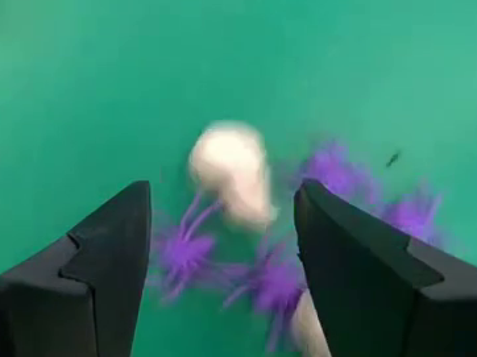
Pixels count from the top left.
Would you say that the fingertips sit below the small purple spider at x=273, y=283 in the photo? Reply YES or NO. NO
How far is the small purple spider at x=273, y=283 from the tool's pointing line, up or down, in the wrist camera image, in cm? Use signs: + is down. 3.8
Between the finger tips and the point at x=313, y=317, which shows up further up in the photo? the finger tips
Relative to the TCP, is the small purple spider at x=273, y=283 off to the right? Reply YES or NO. YES
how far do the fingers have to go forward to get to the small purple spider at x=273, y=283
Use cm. 1.3
